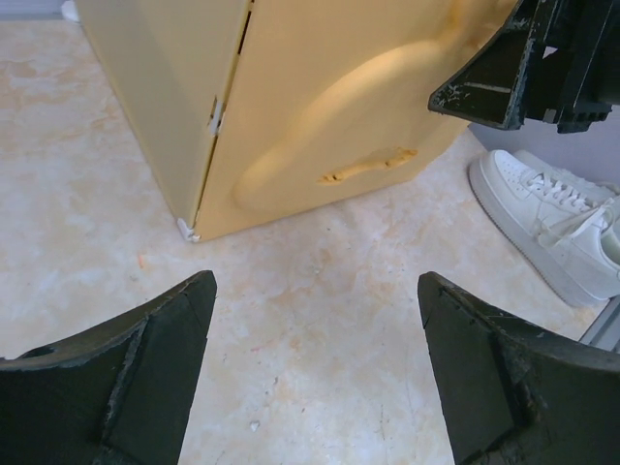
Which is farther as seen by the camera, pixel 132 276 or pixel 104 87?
pixel 104 87

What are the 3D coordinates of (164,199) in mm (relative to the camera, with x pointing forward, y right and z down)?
(409, -163, -37)

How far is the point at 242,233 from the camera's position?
424 millimetres

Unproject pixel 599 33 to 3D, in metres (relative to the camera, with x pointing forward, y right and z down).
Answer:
(0.216, 0.163, -0.115)

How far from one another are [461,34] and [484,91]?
62 millimetres

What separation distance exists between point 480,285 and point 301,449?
326 mm

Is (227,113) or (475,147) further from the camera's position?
(475,147)

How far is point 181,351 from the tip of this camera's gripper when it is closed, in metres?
0.056

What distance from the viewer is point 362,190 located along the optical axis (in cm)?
49.0

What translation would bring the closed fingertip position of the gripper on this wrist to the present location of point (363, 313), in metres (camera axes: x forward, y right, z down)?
(0.283, 0.055, 0.072)

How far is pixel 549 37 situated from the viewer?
8.44 inches

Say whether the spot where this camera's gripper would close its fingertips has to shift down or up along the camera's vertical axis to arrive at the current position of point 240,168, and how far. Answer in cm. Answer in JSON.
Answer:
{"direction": "up", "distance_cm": 7.2}

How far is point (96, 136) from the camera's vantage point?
41.6 cm

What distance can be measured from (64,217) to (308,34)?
11.55 inches

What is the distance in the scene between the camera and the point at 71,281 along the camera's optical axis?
33.6 centimetres

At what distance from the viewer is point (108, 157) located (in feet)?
1.340

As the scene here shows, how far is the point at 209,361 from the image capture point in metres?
0.347

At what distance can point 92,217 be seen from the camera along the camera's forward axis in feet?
1.215

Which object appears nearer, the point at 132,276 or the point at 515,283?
the point at 132,276

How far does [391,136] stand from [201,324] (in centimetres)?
29.7

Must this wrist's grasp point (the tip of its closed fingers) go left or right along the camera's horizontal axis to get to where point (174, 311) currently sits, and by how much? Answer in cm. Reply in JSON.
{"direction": "left", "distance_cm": 4.3}

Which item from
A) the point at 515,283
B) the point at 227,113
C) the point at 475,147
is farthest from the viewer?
the point at 475,147

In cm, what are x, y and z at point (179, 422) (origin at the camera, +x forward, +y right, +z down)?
(11.5, -4.1, 5.8)

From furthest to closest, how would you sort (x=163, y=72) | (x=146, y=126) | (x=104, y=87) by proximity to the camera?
(x=104, y=87) > (x=146, y=126) > (x=163, y=72)

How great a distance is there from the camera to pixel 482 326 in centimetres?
8.9

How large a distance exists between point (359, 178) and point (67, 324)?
323 mm

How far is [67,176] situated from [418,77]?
35.1cm
